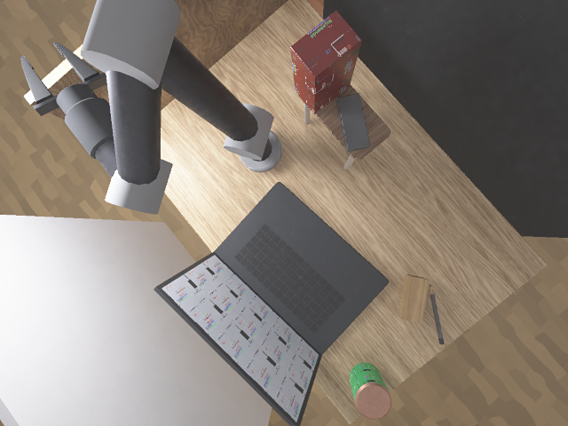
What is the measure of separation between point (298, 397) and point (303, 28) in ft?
2.76

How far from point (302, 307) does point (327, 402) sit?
41.45 inches

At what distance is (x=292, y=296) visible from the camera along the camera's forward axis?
0.79m

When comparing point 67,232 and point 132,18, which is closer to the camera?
point 132,18

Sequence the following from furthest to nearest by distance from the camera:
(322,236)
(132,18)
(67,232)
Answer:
1. (67,232)
2. (322,236)
3. (132,18)

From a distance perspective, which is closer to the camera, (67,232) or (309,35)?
(309,35)

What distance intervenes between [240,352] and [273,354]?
85mm

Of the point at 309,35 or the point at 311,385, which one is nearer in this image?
the point at 309,35

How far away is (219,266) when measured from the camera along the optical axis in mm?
784

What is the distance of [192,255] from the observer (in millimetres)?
1669

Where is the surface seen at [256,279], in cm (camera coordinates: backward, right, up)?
(-80.5, -6.8, -16.0)

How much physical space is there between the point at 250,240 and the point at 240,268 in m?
0.07

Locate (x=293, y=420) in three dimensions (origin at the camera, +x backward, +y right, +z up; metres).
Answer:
(-0.585, 0.016, -0.366)

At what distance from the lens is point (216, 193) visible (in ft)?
2.74

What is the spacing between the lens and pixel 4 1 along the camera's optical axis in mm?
1823

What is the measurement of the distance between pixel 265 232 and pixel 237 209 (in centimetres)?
9.3

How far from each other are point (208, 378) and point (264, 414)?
293 mm

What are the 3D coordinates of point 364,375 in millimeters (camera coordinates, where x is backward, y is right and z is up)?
(-716, 173, -352)

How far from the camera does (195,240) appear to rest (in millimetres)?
1671

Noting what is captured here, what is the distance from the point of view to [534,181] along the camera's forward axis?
30.55 inches

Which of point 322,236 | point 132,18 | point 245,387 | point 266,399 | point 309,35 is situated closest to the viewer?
point 132,18

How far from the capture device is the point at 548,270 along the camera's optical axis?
1529 mm

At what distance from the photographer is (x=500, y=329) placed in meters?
1.53
